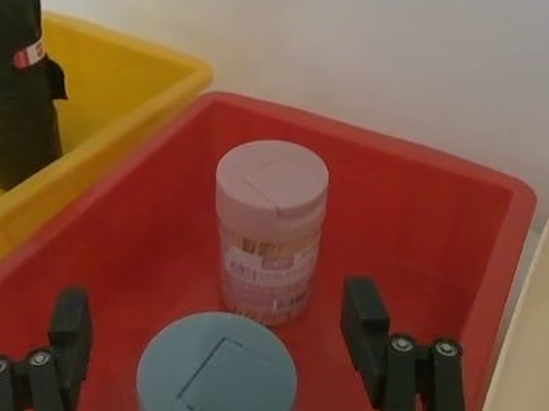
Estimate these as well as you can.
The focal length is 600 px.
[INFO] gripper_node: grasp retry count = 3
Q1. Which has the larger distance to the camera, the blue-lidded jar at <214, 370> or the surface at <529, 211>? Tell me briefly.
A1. The surface at <529, 211> sits farther back.

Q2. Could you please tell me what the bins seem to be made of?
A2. Smooth, hard plastic

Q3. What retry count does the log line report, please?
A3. The log line reports a grasp retry count of 3.

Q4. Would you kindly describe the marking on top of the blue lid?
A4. It has thin dark lines that form an angular corner shape.

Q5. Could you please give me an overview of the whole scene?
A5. Two dark gripper fingers reach over a red bin that holds a pale pink container and another item with a round blue top. A yellow bin with a dark object in it sits at the upper left, and a plain pale surface is behind them.

